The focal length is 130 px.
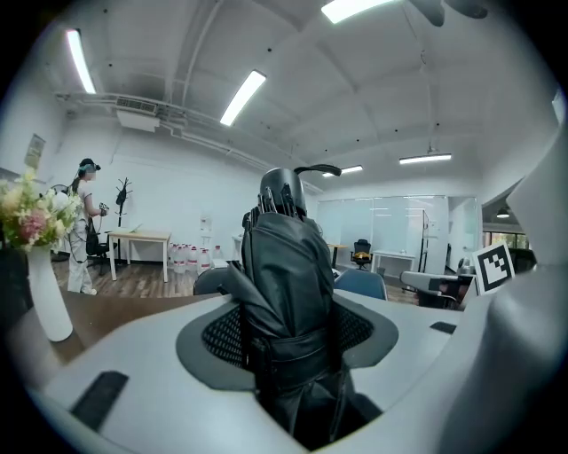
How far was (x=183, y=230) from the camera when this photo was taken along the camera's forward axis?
2.518 metres

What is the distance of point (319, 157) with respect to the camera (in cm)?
419.0

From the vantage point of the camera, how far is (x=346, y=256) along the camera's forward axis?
158.27 inches

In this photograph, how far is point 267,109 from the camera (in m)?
2.400

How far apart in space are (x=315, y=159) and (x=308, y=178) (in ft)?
2.585

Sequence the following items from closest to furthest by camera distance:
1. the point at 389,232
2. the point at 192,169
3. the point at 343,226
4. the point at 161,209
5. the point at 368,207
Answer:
the point at 161,209 → the point at 192,169 → the point at 389,232 → the point at 368,207 → the point at 343,226

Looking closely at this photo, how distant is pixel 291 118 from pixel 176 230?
11.931ft

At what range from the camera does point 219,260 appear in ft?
8.646

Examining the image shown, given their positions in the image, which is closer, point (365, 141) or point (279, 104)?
point (279, 104)

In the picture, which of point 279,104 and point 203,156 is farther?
point 203,156

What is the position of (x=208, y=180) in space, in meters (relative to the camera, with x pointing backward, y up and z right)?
(-2.797, 1.068, -1.781)

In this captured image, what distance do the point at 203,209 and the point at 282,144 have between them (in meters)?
2.953

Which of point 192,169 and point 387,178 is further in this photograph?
point 387,178

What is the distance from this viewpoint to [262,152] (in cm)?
357.8

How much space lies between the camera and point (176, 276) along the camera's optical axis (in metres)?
1.936

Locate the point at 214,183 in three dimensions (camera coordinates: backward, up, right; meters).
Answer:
(-2.896, 1.024, -1.666)

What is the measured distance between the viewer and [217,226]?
303.3cm

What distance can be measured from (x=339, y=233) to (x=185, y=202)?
14.704ft

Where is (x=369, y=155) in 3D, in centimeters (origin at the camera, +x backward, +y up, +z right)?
(-337.6, 213.0, 255.7)

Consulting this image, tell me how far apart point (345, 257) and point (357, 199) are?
6.330 feet

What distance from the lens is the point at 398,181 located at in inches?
123.81

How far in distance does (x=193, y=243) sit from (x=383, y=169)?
223.21 inches

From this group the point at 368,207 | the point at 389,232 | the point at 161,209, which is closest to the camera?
the point at 161,209
